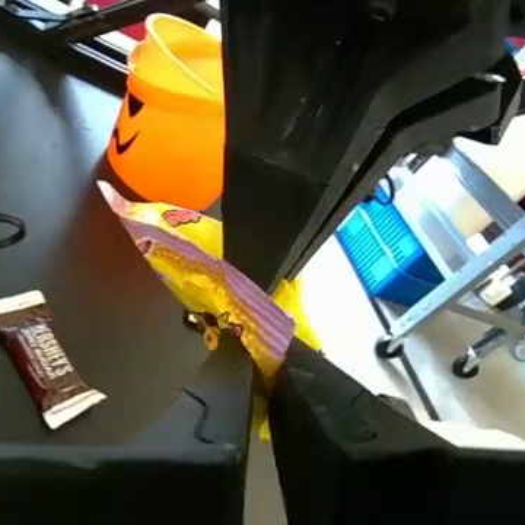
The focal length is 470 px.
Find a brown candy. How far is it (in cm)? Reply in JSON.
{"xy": [43, 358], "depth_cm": 24.6}
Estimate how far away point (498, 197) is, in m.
2.328
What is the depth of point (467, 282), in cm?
187.6
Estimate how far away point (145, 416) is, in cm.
26.4
